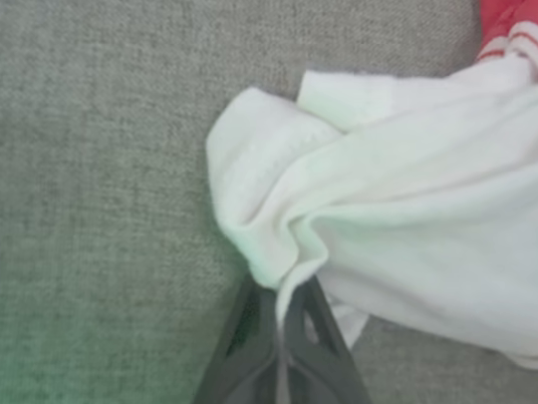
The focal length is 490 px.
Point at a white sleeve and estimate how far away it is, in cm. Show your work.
Location: (420, 190)
Opposite edges: (413, 79), (435, 332)
Apparent span = √((435 − 413)² + (332 − 79)²) = 254 px
True span ≈ 4.9 cm
Depth = focal length × true span ÷ apparent span = 490 × 4.9 ÷ 254 = 9.5 cm
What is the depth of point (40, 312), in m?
0.08
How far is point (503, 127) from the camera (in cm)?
9.1
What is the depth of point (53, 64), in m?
0.09
